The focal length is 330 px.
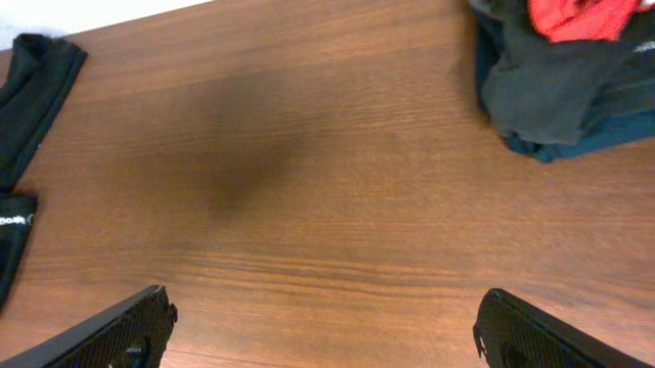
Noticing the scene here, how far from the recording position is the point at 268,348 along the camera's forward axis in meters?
0.325

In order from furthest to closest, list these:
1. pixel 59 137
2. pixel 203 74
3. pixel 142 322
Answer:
pixel 59 137 > pixel 203 74 > pixel 142 322

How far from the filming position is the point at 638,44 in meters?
0.246

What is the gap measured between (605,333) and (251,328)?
0.305m

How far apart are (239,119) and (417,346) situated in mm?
324

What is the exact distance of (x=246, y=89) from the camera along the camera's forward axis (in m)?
0.438

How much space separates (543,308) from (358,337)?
159 millimetres

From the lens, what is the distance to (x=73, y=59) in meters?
0.549

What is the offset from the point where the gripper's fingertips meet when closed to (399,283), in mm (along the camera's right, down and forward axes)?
(70, 59, 215)

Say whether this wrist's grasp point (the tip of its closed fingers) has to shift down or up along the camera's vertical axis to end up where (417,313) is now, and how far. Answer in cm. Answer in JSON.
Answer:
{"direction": "down", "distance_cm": 8.3}

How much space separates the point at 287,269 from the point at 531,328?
29.1 cm

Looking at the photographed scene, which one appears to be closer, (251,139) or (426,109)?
(426,109)

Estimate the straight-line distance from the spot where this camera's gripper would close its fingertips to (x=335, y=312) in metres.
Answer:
0.241

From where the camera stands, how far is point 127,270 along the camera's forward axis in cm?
40.1

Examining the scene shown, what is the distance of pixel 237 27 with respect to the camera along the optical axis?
479 mm

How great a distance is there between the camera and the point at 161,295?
91mm

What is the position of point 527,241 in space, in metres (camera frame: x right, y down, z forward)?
(0.179, 0.052, 0.290)

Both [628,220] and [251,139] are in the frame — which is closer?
[628,220]

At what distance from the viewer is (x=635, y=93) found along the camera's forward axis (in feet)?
0.806

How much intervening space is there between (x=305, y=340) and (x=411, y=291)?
0.368 feet

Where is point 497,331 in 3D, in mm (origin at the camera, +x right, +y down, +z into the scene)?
(45, 39, 86)

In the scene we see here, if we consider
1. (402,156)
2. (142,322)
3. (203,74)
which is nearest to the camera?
(142,322)

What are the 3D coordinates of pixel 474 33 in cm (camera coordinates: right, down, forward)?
(16.8, -16.8, 37.0)

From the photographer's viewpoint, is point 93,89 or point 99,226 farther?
point 93,89

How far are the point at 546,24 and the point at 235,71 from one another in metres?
0.355

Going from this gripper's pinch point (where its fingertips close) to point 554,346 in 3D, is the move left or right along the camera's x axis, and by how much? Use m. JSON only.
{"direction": "right", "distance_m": 0.046}

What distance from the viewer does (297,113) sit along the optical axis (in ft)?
1.318
